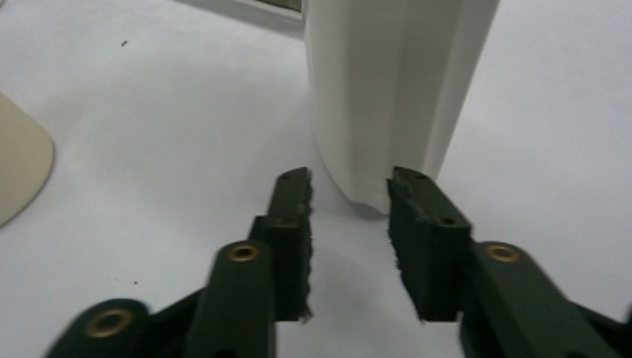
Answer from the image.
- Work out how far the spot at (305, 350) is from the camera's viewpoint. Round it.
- Approximately 0.13 m
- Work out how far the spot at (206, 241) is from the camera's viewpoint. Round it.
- Approximately 0.16 m
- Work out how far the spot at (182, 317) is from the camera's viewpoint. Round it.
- Approximately 0.07 m
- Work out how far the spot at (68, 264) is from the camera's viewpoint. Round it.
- Approximately 0.16 m
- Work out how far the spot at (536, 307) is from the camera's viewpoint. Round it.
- Approximately 0.06 m
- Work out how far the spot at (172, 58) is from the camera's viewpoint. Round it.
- Approximately 0.23 m
